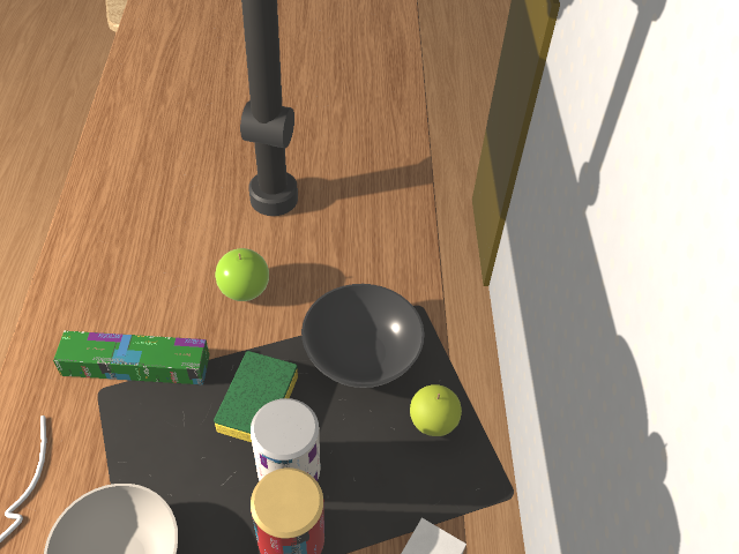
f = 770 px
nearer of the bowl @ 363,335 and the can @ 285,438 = The can.
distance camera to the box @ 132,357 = 37.8 inches.
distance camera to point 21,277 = 89.2 inches.
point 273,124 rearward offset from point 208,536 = 7.4 inches.
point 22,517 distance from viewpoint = 33.9 inches.
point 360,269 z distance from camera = 43.8 inches.
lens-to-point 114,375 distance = 38.3 inches.
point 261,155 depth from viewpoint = 43.2 inches.
